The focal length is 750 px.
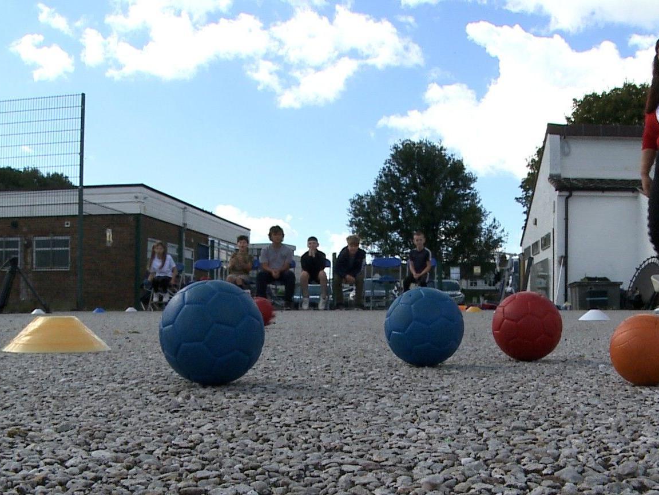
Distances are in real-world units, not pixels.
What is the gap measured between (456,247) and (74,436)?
43745 millimetres

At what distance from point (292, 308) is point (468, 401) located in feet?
38.5

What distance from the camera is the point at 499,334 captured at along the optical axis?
4710mm

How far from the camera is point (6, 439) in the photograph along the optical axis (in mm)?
2468

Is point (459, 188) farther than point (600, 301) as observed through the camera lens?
Yes

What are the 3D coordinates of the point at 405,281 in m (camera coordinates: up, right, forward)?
(-0.66, 1.46, 14.44)

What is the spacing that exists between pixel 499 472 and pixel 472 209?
44.1m

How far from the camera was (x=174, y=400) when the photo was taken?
316cm

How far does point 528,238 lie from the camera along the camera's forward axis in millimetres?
30259

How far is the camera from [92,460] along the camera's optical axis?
2204 mm

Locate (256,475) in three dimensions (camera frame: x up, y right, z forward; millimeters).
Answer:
(-624, -200, 2059)

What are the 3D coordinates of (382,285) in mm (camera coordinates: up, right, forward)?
(-1146, 1611, 22561)

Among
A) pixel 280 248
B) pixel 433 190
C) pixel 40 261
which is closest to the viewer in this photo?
pixel 280 248

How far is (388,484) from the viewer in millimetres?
1973

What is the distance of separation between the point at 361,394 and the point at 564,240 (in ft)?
68.1

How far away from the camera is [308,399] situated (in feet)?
10.5

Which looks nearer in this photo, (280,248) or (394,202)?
(280,248)

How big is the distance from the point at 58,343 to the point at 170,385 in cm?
210

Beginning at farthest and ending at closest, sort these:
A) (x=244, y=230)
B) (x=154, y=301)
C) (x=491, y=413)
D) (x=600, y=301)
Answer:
(x=244, y=230), (x=600, y=301), (x=154, y=301), (x=491, y=413)

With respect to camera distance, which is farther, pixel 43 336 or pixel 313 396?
pixel 43 336

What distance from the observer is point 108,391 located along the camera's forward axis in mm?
3409

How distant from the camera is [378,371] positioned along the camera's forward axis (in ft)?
13.6

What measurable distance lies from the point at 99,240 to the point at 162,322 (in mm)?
22057
